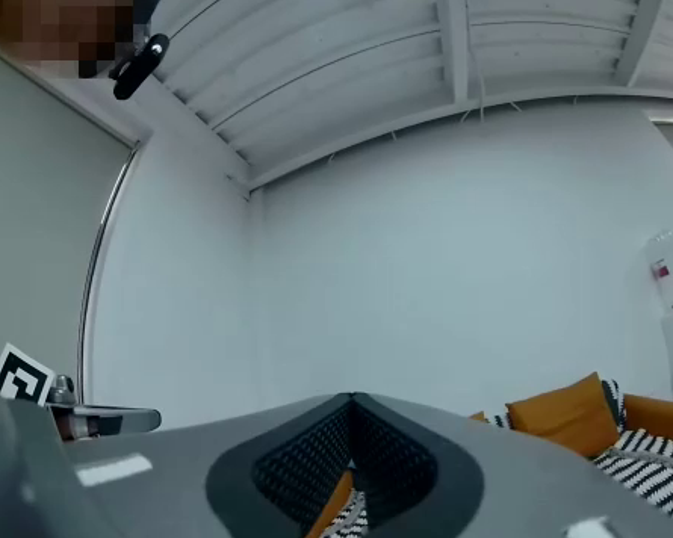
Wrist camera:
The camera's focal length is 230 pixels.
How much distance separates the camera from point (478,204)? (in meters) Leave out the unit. 1.28
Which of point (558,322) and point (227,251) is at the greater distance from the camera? point (227,251)
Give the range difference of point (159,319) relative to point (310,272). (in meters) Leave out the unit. -0.60
